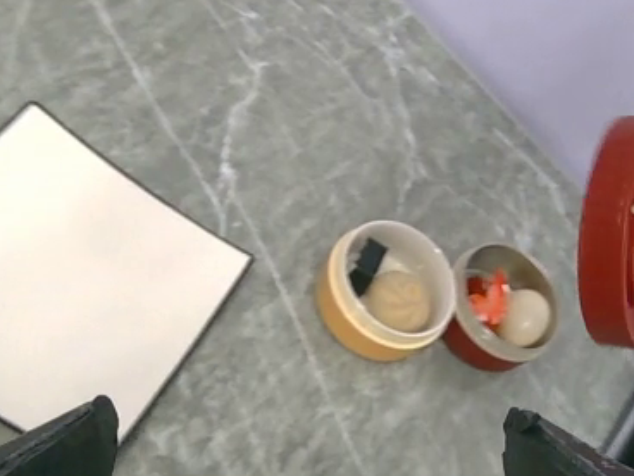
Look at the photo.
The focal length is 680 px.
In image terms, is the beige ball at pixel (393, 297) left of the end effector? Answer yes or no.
no
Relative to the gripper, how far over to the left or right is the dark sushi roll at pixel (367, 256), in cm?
Maybe 2.8 centimetres to the right.
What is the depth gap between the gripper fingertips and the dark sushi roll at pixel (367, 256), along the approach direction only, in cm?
Roughly 33.1 centimetres ahead of the tips.
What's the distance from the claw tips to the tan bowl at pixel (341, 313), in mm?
Something like 400 millimetres.
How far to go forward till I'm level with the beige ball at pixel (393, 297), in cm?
Close to 30.9 centimetres.
